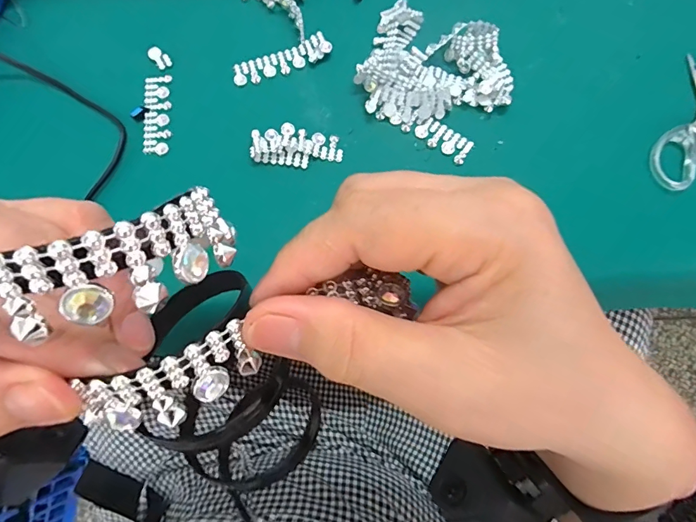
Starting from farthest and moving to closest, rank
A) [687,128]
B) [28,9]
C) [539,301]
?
[28,9]
[687,128]
[539,301]

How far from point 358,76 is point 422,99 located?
50mm

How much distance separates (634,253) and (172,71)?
0.382m

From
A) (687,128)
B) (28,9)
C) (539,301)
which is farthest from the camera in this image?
(28,9)

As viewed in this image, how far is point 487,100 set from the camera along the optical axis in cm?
31.7

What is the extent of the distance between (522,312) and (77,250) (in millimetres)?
98

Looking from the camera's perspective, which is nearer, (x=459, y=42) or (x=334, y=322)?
(x=334, y=322)

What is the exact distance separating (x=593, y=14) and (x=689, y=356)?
0.967 m

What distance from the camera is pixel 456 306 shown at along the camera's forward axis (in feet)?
0.354

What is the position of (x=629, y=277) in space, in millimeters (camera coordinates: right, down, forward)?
(216, 13, 319)

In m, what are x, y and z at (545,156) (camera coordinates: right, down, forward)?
(0.151, -0.079, 0.319)

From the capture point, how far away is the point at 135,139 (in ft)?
1.062

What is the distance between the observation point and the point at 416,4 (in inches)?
13.55

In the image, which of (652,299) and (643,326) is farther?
(643,326)

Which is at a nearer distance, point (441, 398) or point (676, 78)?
point (441, 398)

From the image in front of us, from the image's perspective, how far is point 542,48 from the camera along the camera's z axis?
0.333 metres

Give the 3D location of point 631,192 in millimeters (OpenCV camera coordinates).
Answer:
(210, -51, 309)

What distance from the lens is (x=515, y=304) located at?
3.92 inches

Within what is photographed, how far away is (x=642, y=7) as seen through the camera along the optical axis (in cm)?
33.6

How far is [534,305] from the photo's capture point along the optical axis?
0.325ft

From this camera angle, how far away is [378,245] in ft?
0.340

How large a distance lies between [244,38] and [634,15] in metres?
0.314

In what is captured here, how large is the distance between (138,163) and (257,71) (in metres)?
0.115
